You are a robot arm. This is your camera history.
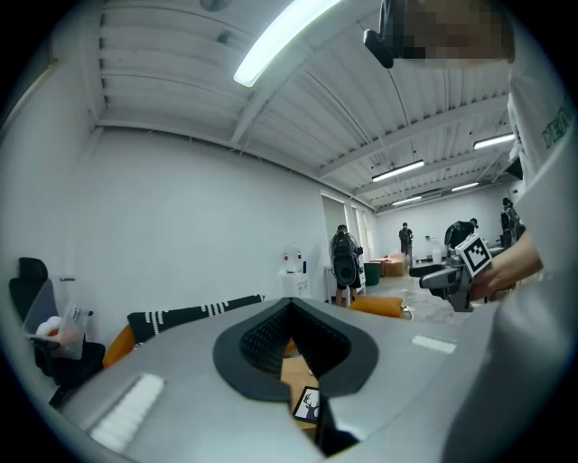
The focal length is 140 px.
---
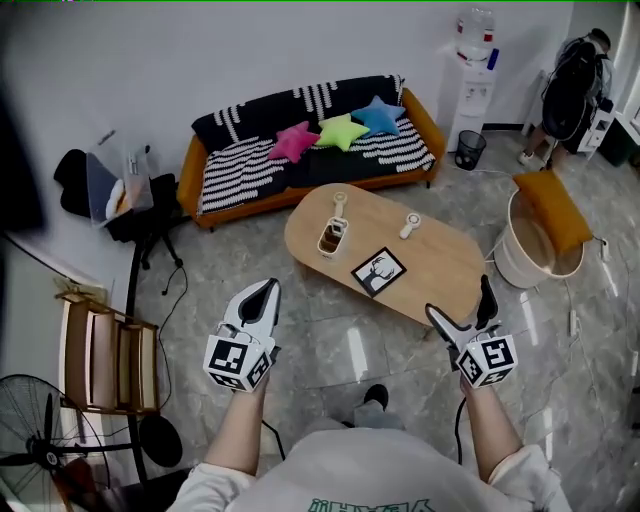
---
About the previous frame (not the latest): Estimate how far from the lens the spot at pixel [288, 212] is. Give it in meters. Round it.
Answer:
2.3 metres
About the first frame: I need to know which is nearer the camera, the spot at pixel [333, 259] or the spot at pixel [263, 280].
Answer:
The spot at pixel [263, 280]
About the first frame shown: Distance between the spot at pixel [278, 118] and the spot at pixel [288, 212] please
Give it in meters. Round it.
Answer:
1.4 metres
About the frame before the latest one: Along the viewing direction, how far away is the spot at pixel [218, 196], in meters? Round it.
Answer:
1.6 metres
